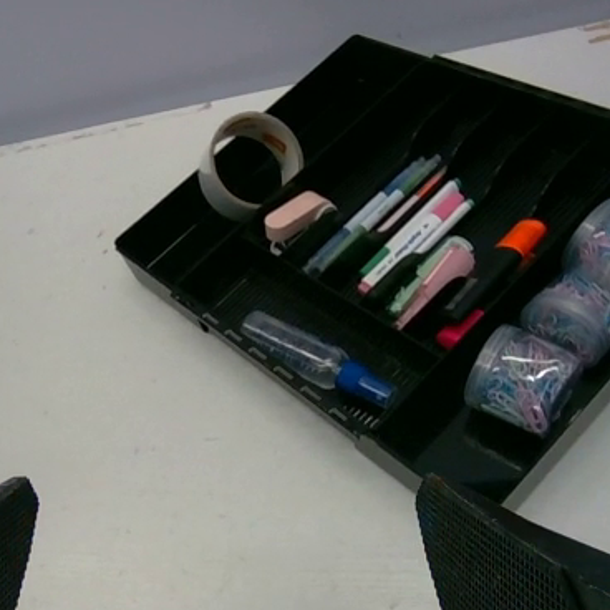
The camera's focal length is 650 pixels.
Question: Is the orange cap at a distance of less than 20 cm from the tips of the gripper fingers? Return a boolean.
Answer: False

